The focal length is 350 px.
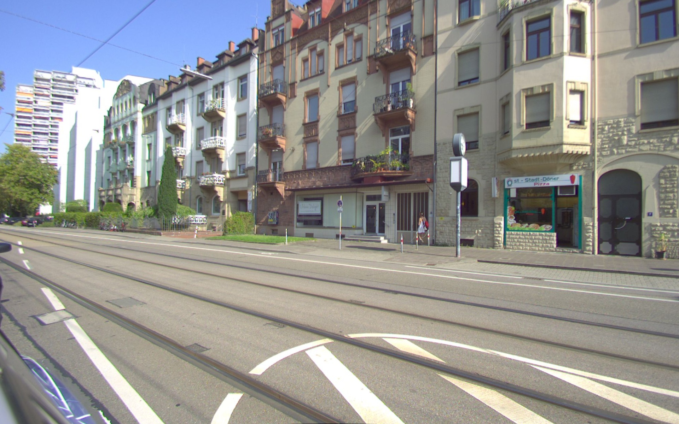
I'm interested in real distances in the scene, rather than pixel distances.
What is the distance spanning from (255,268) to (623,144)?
15644 mm

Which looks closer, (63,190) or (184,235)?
(184,235)

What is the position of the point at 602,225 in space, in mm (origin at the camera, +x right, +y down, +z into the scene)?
(11595, 609, 15231)

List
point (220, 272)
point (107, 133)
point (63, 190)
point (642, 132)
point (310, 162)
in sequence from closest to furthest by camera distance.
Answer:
point (220, 272), point (642, 132), point (310, 162), point (107, 133), point (63, 190)

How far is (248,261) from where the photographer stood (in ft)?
42.9

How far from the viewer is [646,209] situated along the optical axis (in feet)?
46.5

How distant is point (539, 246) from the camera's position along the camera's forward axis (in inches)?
649

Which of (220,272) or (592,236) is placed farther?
(592,236)

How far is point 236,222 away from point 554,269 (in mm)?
22670

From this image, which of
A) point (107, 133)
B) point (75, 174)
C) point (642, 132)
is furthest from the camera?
point (75, 174)

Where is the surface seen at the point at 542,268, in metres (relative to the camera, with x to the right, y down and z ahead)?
(7.38, 2.00, 12.49)

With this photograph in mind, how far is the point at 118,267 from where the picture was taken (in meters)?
10.4

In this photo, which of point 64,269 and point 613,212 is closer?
point 64,269

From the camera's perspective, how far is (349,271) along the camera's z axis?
36.4 feet

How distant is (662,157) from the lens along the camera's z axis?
550 inches

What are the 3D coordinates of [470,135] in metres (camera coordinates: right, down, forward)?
(7.34, -3.96, 19.00)

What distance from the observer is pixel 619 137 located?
14815 mm

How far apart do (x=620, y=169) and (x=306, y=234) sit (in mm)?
18513

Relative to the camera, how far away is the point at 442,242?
64.2ft

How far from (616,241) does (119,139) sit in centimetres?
5716

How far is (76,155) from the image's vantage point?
70.6 metres

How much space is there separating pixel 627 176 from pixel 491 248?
6.25 metres

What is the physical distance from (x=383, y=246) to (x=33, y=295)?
1605cm
